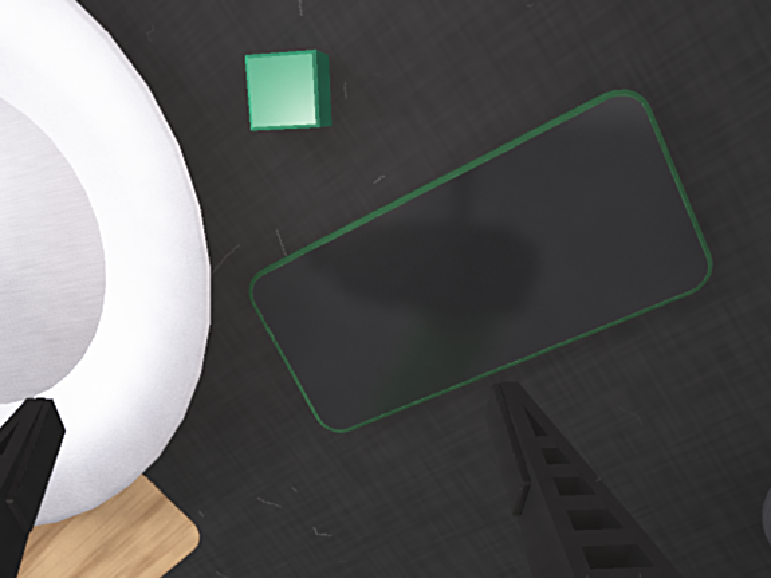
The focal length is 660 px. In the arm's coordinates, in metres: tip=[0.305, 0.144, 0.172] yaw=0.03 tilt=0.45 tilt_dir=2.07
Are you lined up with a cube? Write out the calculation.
Cube: pixel (288, 90)
Spot straight below the gripper: (353, 281)
Gap right in the picture ≈ -0.018 m
Gap up in the picture ≈ 0.070 m
Picture right, in the arm's axes = (cos(yaw), sin(yaw)) = (cos(0.03), sin(0.03)) = (1.000, 0.030)
Picture up, in the arm's axes = (-sin(yaw), cos(yaw)) = (-0.030, 1.000)
Move = gap right × picture right + gap up × picture up = -0.018 × (1.000, 0.030) + 0.070 × (-0.030, 1.000) = (-0.020, 0.069) m
New position = tip + move = (0.305, 0.144) + (-0.020, 0.069) = (0.285, 0.213) m
Distance to move = √((-0.020)² + 0.069²) = 0.072 m
Lined up (within 0.02 m)? 0.072 ≥ 0.02, so no
